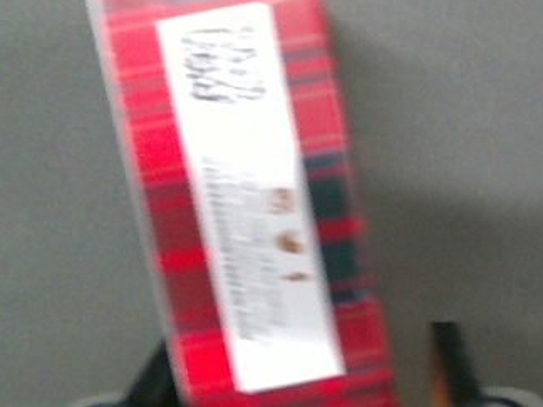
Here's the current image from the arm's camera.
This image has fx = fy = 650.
Question: The white label at [245, 195] — depth, in centimeters? If it isn't there, say 'unknown'.
Answer: Around 12.6cm

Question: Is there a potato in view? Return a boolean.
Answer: False

Question: In terms of depth, which comes first from the camera: pixel [297, 297] or pixel [379, 79]?
Answer: Pixel [297, 297]

